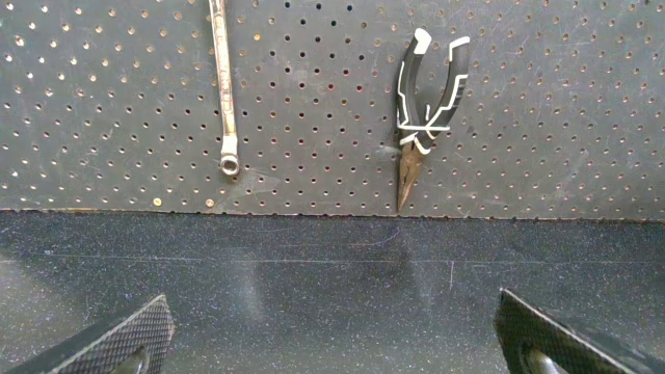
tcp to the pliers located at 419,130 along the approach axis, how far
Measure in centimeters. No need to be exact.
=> About 21 centimeters.
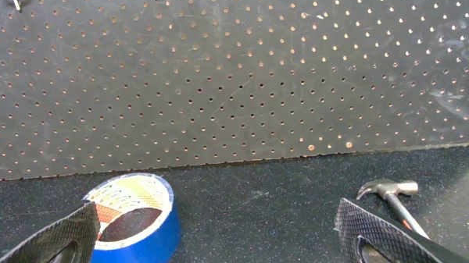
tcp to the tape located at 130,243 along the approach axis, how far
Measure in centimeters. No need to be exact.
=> About 6 centimeters.
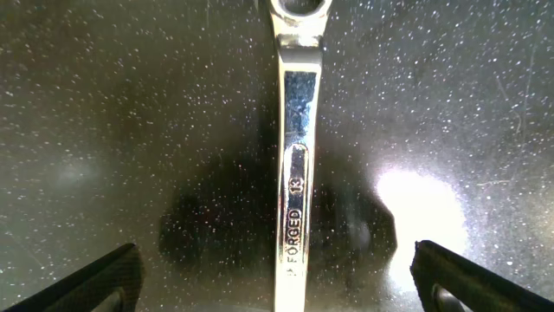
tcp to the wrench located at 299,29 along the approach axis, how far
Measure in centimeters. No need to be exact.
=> About 4 centimeters.
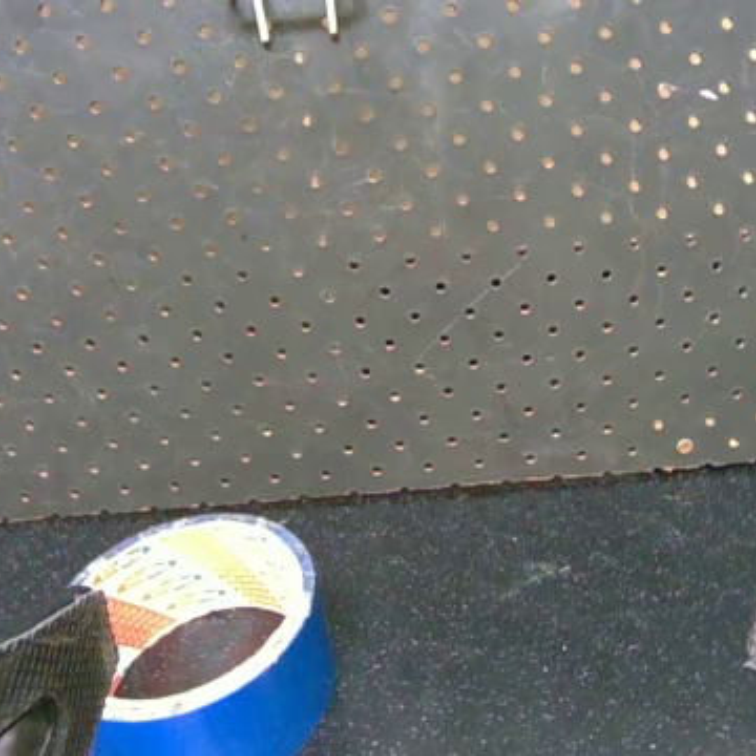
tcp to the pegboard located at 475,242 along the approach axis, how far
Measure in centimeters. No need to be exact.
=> About 23 centimeters.
